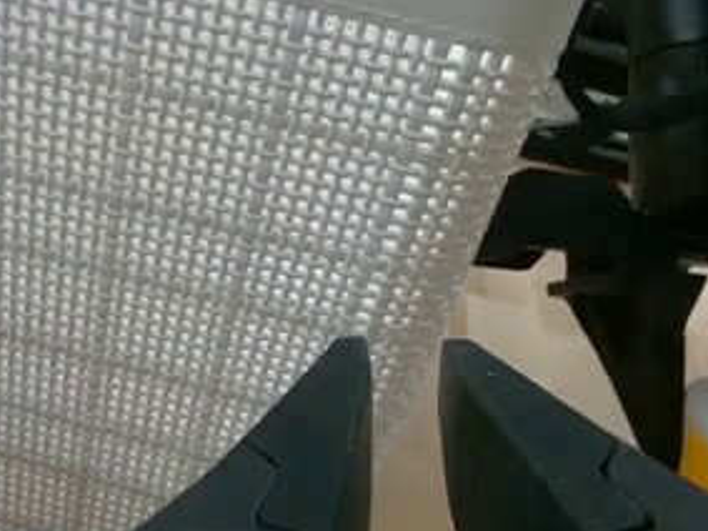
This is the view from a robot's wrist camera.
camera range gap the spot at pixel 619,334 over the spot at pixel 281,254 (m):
0.128
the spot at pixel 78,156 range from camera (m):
0.150
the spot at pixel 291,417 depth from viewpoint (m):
0.081
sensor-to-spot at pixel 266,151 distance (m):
0.145
